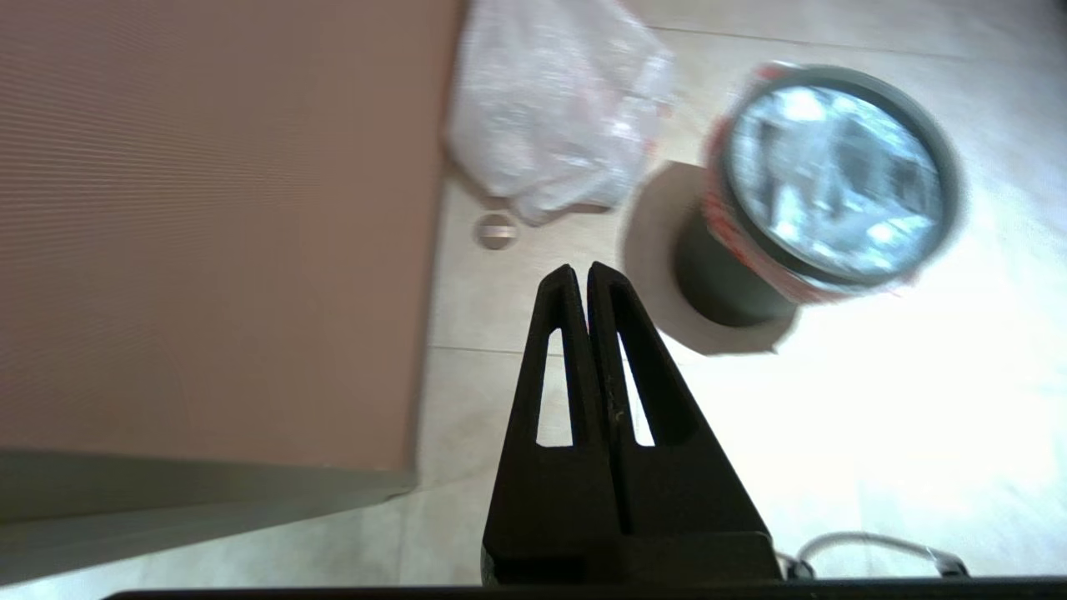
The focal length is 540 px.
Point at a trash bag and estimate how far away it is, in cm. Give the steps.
Position in the image: (561, 86)
Edge pixels: (453, 96), (658, 123)
Apparent span = sqrt((658 - 453)^2 + (123 - 96)^2) = 207 px
Actual span ≈ 31.1 cm
Distance = focal length * actual span / apparent span = 540 * 31.1 / 207 = 81.1 cm
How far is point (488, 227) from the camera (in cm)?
81.1
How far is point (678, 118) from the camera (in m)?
0.881
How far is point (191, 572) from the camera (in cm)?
65.5
